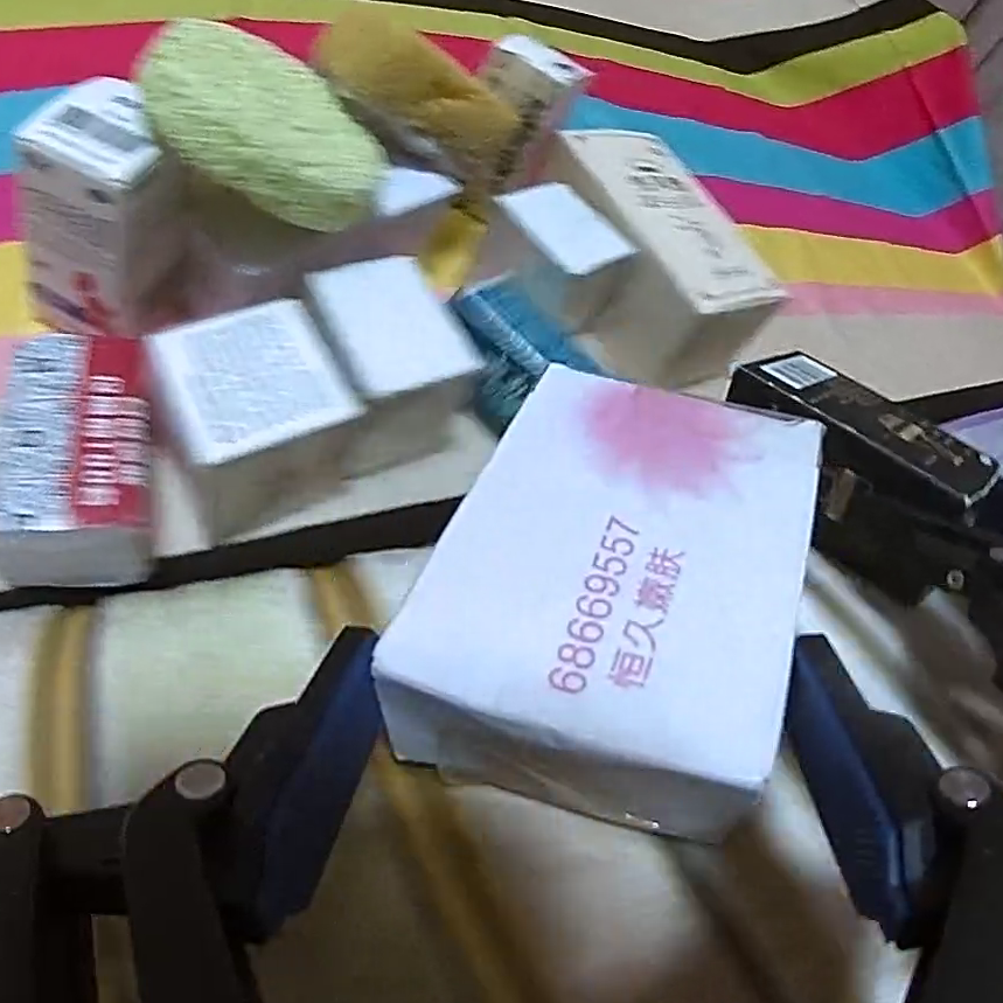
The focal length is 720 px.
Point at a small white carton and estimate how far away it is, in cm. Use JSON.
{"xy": [410, 359], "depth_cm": 17.8}
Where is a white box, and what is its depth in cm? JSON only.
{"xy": [591, 639], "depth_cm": 11.2}
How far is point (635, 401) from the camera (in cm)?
15.4
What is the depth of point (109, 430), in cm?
14.0
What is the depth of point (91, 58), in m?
0.238
